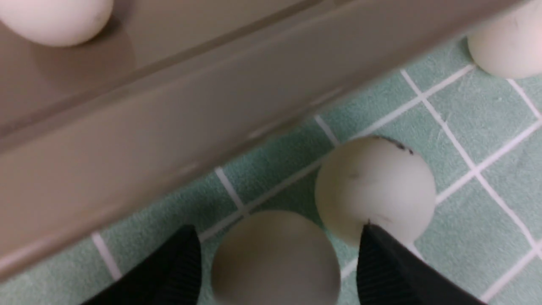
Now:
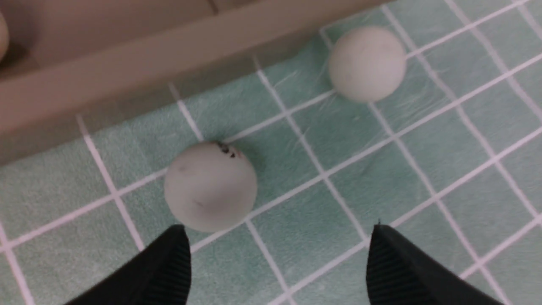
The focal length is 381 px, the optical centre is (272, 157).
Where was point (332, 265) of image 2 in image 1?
[506, 279]
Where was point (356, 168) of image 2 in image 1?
[510, 159]
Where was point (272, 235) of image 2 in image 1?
[432, 247]
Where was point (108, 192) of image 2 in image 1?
[237, 205]
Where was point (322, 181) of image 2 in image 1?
[475, 177]
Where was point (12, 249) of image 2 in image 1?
hidden
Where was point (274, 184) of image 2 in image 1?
hidden
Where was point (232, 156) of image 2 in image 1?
[410, 152]
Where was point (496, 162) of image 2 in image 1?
out of view
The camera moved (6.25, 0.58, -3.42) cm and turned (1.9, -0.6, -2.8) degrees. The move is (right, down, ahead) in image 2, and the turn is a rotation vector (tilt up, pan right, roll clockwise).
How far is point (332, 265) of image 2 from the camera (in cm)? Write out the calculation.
In image 1: (506, 279)
Lens distortion: small
With the camera's turn undone = (506, 279) rotated by (-1.9, 0.6, 2.8) degrees = (508, 306)
Parallax in x = 508 − 332 = 176 px
Pixels from centre = 508 − 272 = 236 px
Depth = (focal length × move right − pixels from centre × move ahead) / parallax = (381 × 6.25 − 236 × (-3.42)) / 176 = (2381.25 − (-807.12)) / 176 = 3188.37 / 176 = 18.1 cm
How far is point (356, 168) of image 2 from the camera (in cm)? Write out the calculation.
In image 1: (510, 159)
Lens distortion: small
With the camera's turn undone = (510, 159) rotated by (-1.9, 0.6, 2.8) degrees = (515, 184)
Parallax in x = 515 − 356 = 159 px
Pixels from centre = 515 − 272 = 243 px
Depth = (focal length × move right − pixels from centre × move ahead) / parallax = (381 × 6.25 − 243 × (-3.42)) / 159 = (2381.25 − (-831.06)) / 159 = 3212.31 / 159 = 20.2 cm
